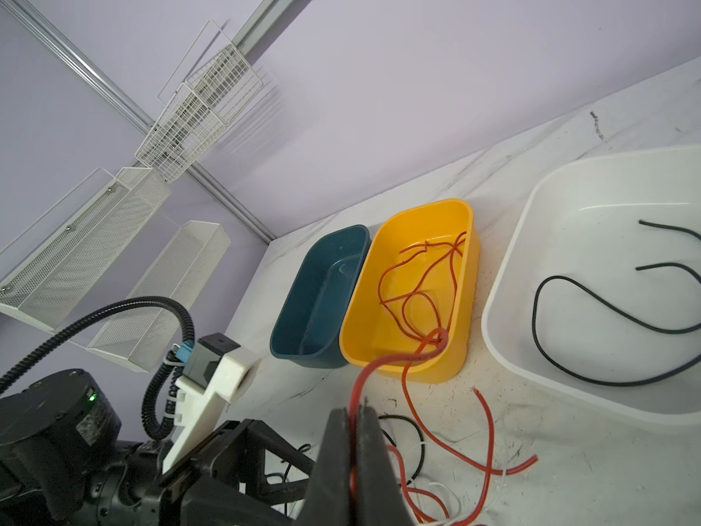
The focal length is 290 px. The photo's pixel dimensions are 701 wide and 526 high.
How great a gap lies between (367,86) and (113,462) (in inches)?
23.50

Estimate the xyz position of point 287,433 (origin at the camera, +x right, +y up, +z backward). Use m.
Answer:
(-0.095, -0.242, -0.454)

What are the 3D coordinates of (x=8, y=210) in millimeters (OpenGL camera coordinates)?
(-651, 94, -556)

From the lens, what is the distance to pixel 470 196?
19.72 inches

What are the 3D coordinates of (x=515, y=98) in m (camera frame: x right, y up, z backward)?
(0.284, 0.265, -0.501)

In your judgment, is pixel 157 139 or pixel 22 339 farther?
pixel 157 139

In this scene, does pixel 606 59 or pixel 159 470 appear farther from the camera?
pixel 606 59

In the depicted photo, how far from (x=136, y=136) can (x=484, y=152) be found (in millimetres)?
833

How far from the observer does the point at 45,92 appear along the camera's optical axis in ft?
2.054

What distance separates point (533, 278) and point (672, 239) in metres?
0.122

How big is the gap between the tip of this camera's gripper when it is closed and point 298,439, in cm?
39.7

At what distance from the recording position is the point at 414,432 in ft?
1.108

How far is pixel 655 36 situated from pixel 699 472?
503 millimetres

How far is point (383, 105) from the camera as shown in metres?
0.570

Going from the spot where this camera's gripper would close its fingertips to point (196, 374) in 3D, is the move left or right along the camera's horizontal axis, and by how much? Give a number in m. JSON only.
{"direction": "left", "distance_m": 0.113}

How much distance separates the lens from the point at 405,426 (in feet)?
1.145

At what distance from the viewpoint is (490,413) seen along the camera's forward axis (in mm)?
302

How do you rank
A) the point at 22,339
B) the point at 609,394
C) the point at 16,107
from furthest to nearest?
1. the point at 16,107
2. the point at 22,339
3. the point at 609,394

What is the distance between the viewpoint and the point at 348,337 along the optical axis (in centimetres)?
40.7

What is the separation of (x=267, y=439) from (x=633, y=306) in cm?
35.3

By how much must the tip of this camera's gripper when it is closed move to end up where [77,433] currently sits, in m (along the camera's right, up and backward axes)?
(-0.181, -0.059, -0.104)

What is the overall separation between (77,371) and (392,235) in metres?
0.408

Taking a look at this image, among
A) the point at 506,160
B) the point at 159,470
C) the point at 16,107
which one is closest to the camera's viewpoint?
the point at 159,470

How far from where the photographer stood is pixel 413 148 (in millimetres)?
624

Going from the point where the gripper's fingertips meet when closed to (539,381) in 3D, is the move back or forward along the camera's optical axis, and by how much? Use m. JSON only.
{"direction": "forward", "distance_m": 0.138}

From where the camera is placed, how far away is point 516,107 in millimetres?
512

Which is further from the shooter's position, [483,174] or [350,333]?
[483,174]
